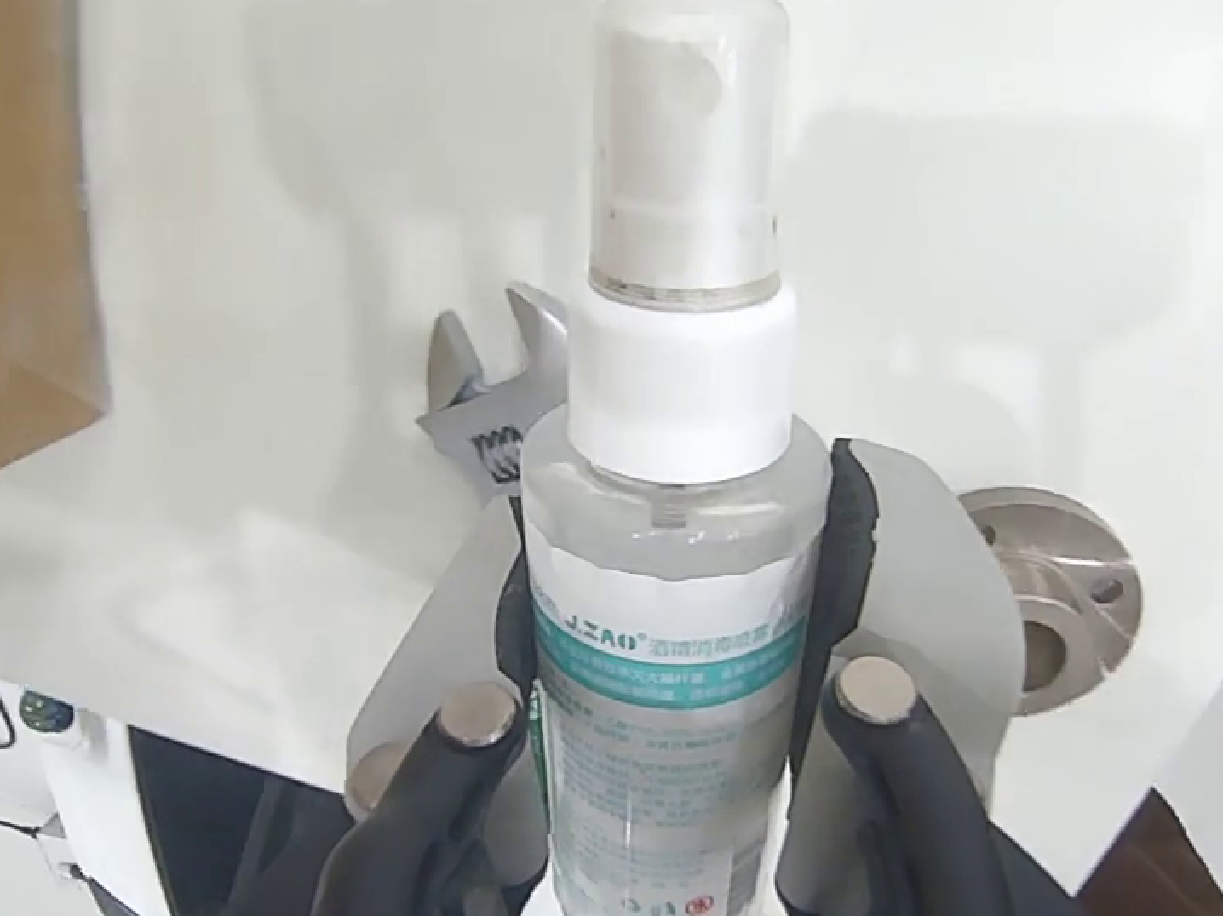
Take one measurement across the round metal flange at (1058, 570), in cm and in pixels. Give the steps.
Actual span: about 4.5 cm
Edge pixels: (1035, 489), (1092, 689)
Span in the image = sqrt((1092 - 1035)^2 + (689 - 489)^2) = 208 px
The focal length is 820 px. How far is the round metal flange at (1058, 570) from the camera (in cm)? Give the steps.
Depth = focal length * actual span / span in the image = 820 * 4.5 / 208 = 17.7 cm
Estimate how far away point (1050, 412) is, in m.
0.161
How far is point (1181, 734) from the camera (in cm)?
18.7
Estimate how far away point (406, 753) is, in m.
0.085
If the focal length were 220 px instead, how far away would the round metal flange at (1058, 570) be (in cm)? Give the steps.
Depth = focal length * actual span / span in the image = 220 * 4.5 / 208 = 4.8 cm
